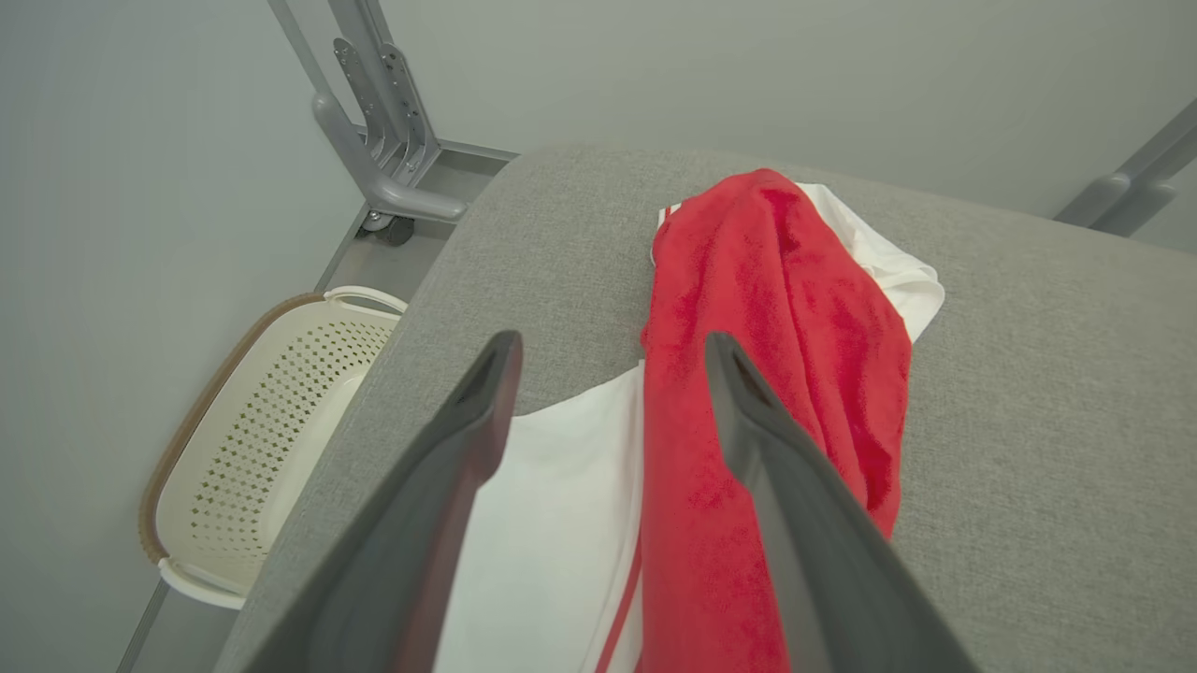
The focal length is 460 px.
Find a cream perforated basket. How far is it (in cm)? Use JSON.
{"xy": [272, 412], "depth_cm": 54.2}
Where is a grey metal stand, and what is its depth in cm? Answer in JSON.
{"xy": [374, 122], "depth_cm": 74.8}
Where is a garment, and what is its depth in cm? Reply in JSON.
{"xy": [776, 355], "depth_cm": 20.1}
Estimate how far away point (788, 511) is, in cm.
6.7
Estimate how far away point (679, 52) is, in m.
0.556
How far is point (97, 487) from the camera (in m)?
0.369
